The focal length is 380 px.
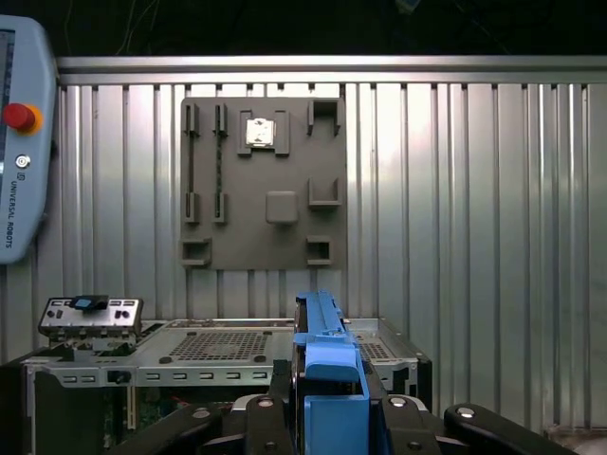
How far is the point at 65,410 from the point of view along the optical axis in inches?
14.43

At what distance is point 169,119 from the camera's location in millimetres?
480

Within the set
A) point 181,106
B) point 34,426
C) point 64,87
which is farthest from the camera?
point 64,87

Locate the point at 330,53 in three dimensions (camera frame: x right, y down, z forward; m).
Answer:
(0.095, -0.633, 1.320)

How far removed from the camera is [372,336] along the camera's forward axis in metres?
0.447

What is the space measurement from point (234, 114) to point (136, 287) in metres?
0.255

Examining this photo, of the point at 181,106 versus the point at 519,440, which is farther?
the point at 181,106

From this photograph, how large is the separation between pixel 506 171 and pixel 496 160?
19 mm

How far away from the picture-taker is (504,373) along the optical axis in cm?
48.7

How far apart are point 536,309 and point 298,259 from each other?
32.0 cm

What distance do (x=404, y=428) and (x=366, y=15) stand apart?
4.858 feet

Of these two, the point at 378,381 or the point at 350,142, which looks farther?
the point at 350,142

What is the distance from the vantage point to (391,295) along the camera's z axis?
0.484 m

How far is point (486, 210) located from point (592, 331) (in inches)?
8.41

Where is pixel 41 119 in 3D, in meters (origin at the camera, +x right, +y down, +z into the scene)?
(-0.313, -0.135, 0.443)

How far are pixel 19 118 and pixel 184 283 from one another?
268mm

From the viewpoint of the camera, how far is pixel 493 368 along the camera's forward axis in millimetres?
486

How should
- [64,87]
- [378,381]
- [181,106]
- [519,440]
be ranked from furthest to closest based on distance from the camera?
[64,87] > [181,106] > [378,381] > [519,440]

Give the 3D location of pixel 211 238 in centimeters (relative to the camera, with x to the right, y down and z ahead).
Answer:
(-11.5, 0.7, 47.1)

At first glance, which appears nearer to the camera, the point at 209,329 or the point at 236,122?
the point at 209,329

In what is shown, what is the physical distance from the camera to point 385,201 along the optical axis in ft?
1.591

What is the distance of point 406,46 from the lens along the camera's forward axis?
1320mm

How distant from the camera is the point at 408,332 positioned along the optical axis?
19.07 inches
